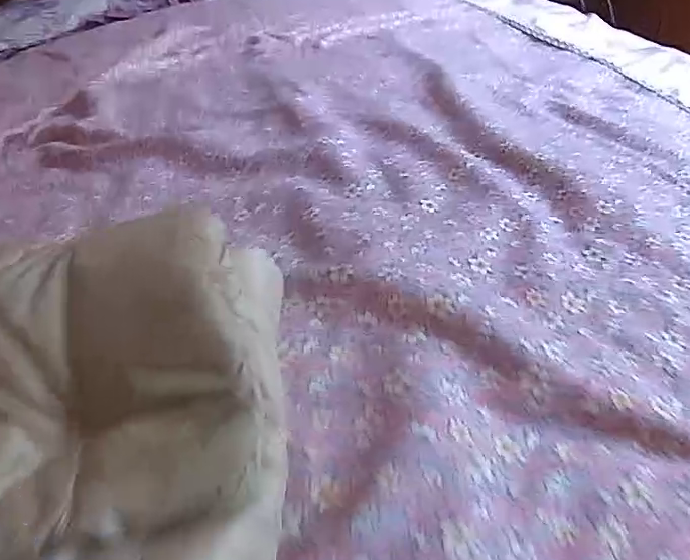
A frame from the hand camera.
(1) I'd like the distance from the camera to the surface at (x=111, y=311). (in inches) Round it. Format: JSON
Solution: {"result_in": 7}
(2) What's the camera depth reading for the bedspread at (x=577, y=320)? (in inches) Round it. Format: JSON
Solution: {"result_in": 10}
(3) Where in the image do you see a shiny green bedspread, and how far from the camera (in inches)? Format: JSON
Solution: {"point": null, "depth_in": null}
